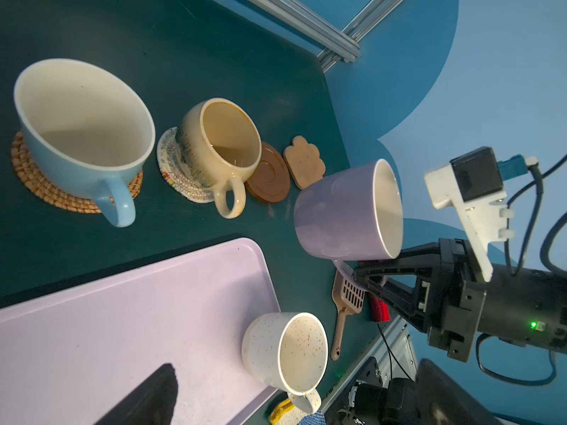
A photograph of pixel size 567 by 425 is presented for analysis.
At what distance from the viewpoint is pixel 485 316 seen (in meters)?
0.173

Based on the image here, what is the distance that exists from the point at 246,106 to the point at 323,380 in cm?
49.4

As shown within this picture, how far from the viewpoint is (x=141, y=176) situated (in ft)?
1.012

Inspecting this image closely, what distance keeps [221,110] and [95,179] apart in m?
0.172

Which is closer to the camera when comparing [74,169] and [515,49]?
[74,169]

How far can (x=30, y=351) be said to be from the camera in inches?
8.27

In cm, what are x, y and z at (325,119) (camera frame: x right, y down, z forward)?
(11.3, -22.3, 63.8)

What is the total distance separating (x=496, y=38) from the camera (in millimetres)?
470

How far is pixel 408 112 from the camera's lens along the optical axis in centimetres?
58.6

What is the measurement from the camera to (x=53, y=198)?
251mm

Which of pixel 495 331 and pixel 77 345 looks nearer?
pixel 495 331

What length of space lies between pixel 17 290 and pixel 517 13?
2.661ft

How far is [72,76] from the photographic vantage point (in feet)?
0.679

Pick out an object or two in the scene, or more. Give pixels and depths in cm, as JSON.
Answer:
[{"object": "orange rattan coaster", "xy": [34, 176], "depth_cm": 24.8}, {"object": "empty dark-brown coaster", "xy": [269, 176], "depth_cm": 44.6}, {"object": "tan cloud coaster", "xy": [304, 162], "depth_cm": 52.4}]

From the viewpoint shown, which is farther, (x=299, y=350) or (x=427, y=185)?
(x=299, y=350)

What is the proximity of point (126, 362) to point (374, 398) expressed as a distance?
1.352 ft

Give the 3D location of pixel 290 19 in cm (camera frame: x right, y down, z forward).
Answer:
(1.7, -36.1, 51.5)

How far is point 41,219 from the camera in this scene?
244 mm
